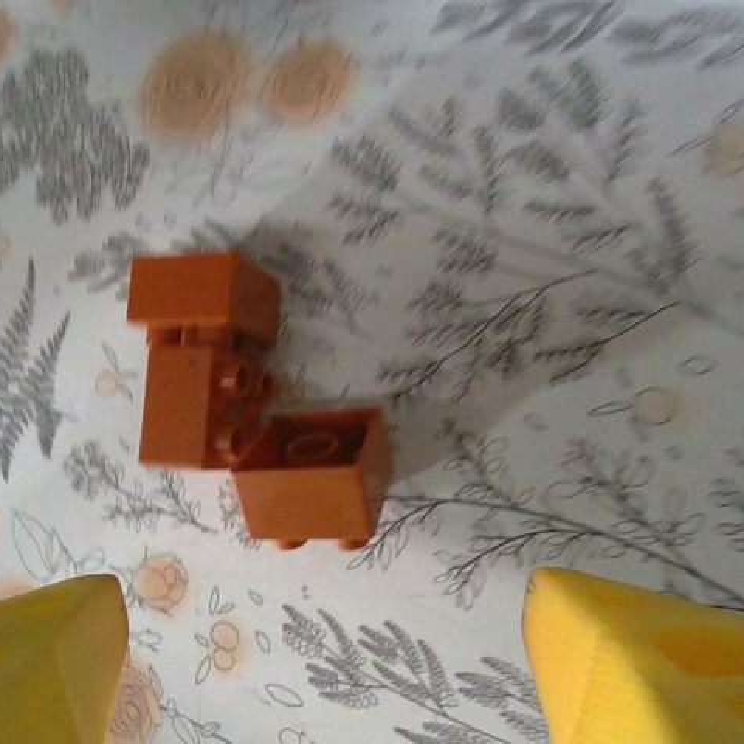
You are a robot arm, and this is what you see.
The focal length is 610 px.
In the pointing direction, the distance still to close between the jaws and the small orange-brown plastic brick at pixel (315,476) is 4.3cm.
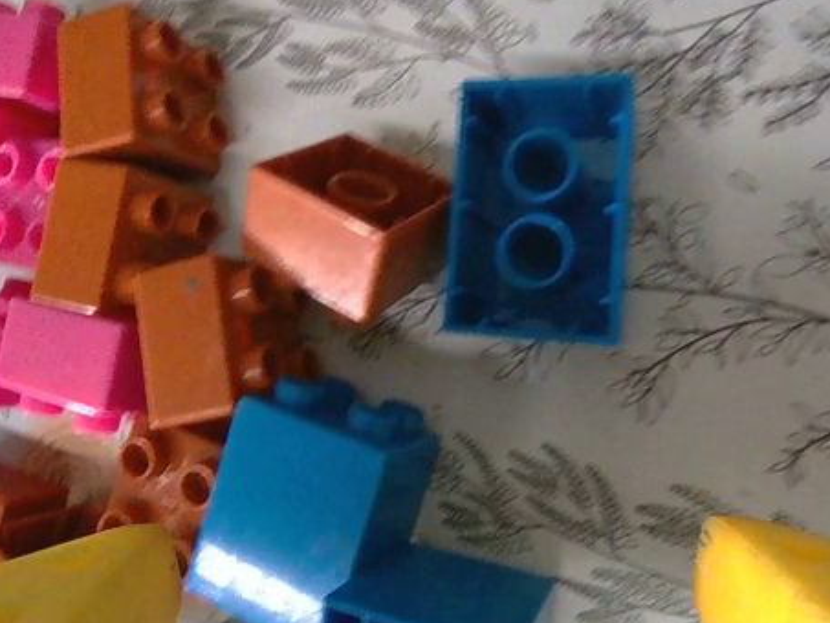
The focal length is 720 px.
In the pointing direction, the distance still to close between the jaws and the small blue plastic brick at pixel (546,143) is 6.0cm.
